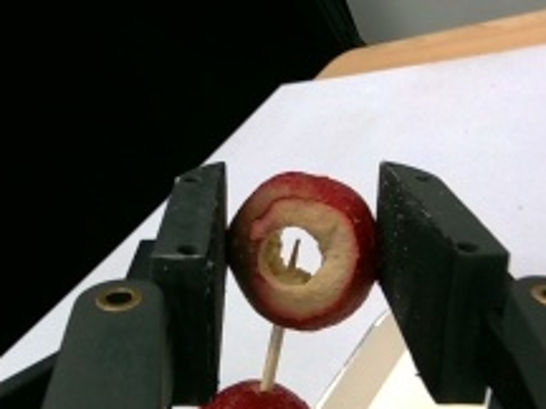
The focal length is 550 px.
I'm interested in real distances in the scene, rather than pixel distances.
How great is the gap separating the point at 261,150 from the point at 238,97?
0.915m

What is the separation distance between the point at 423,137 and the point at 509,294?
1.038ft

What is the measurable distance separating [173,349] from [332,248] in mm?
31

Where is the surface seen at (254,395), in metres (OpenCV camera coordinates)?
(-0.003, 0.033, 0.097)

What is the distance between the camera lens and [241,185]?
0.476m

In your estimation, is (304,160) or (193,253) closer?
(193,253)

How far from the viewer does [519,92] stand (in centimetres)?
35.3

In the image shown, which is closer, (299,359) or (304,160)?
(299,359)

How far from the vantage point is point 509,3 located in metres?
1.405

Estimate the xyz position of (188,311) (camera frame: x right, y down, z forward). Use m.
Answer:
(-0.011, 0.014, 0.074)

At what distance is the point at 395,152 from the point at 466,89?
0.072 metres

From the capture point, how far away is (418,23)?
1578mm

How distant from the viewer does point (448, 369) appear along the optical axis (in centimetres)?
7.8

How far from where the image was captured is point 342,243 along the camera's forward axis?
0.296ft

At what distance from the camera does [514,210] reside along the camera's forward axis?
276mm

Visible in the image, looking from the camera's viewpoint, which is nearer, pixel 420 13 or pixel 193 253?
pixel 193 253

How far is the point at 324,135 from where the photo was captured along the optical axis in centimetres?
46.5

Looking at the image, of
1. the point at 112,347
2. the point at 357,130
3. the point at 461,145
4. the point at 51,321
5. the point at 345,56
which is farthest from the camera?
the point at 345,56

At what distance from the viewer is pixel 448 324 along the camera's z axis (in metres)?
0.075

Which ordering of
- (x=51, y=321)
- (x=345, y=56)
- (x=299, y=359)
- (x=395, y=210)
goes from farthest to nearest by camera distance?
(x=345, y=56), (x=51, y=321), (x=299, y=359), (x=395, y=210)

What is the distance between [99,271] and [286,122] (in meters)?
0.225

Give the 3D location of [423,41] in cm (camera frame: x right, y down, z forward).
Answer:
(14.9, -16.2, 54.1)

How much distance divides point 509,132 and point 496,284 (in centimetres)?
28.2
